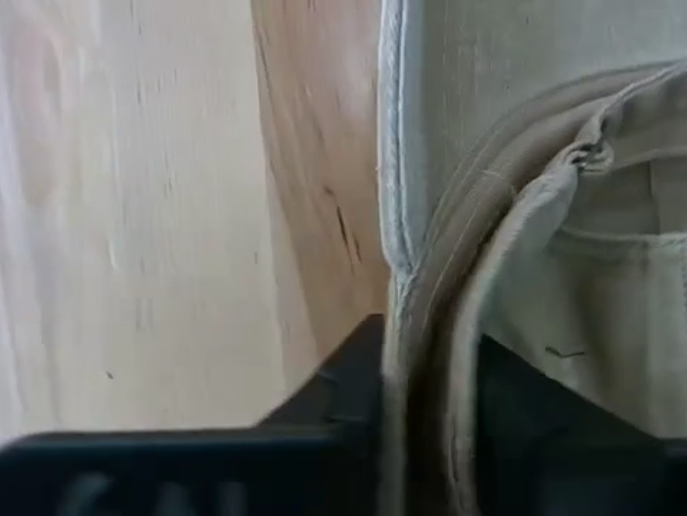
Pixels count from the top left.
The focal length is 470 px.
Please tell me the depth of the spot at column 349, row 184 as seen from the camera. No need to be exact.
6 in
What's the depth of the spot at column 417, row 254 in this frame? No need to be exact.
4 in
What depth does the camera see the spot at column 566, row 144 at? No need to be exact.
5 in
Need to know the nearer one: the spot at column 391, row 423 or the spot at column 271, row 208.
The spot at column 391, row 423
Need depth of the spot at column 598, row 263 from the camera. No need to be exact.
5 in
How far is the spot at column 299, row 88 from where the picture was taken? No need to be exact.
6 in
